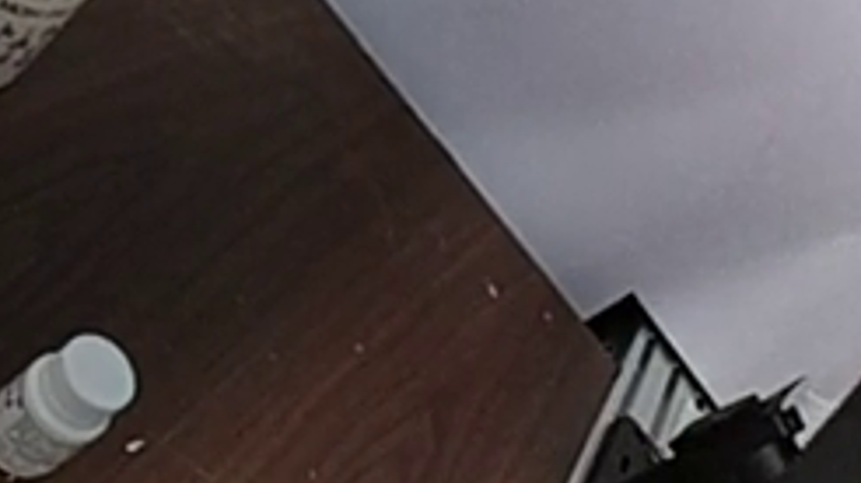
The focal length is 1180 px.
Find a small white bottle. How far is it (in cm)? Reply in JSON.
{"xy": [57, 407], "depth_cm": 37.3}
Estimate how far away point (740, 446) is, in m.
0.533
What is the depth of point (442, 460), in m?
0.574
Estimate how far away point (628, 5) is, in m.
0.760
